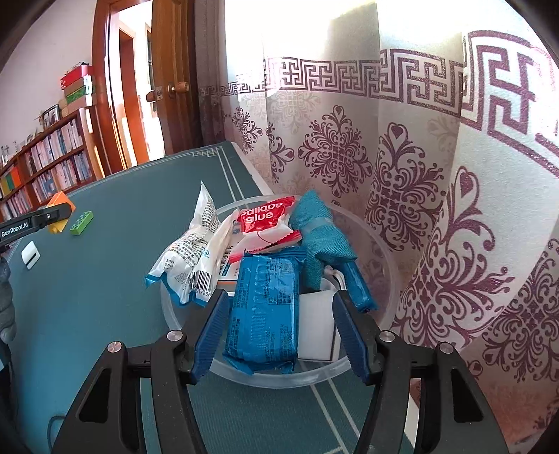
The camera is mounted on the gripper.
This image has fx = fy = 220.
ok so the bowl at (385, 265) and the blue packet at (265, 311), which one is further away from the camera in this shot the bowl
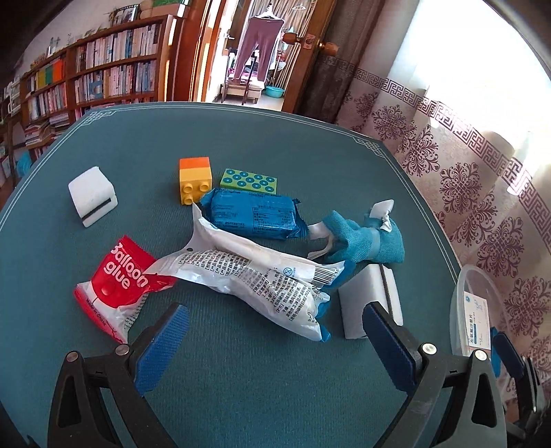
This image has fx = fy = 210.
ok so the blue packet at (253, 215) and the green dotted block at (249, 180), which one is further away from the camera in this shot the green dotted block
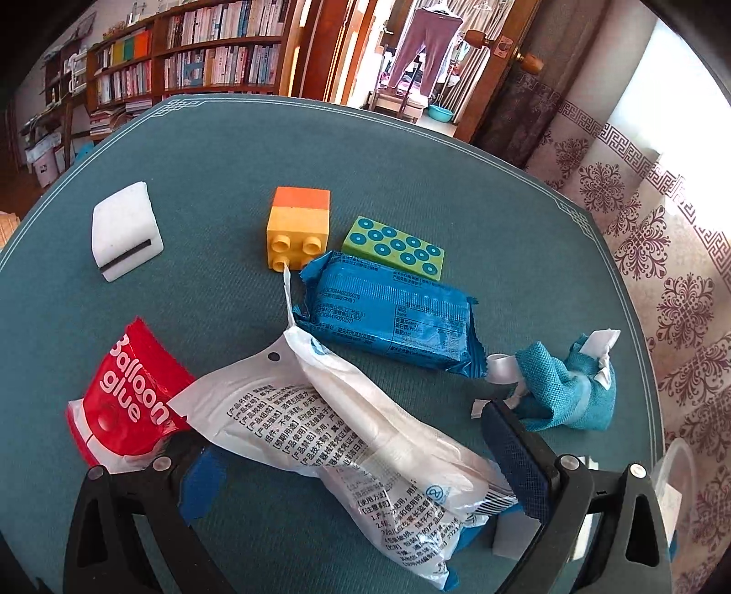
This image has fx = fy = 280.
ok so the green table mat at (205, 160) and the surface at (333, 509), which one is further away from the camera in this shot the green table mat at (205, 160)
